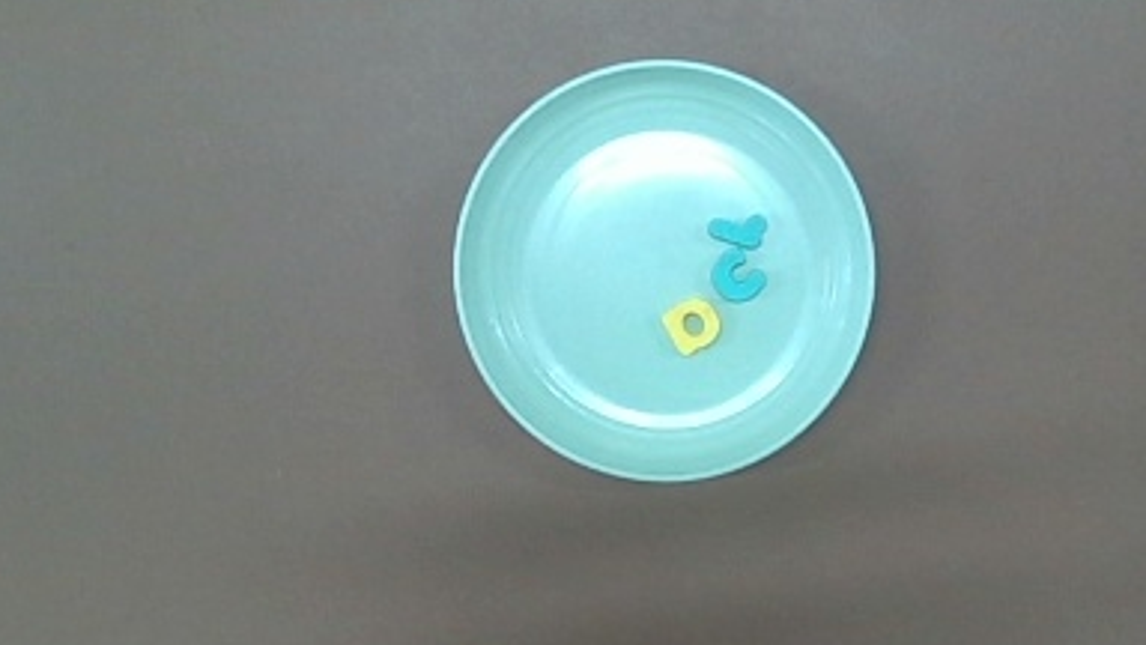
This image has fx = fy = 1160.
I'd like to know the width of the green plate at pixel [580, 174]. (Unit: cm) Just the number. 19.7
